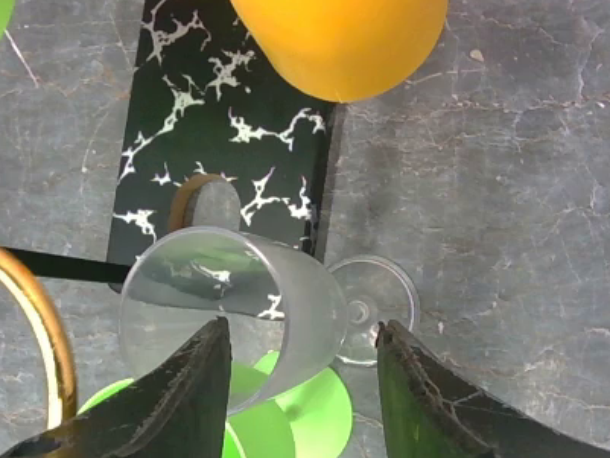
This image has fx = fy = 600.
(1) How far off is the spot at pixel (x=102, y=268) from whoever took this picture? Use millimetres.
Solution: It's roughly 278 mm from the lens.
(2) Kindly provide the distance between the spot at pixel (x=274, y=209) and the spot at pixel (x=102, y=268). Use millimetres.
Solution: They're about 119 mm apart.
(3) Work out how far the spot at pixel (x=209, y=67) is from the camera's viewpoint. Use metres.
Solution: I'd estimate 0.389 m.
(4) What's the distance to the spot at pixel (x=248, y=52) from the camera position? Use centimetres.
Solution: Around 38.2 cm.
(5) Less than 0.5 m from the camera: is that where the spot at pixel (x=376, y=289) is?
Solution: Yes.
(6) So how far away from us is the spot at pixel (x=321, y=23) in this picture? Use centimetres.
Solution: Its depth is about 20.0 cm.
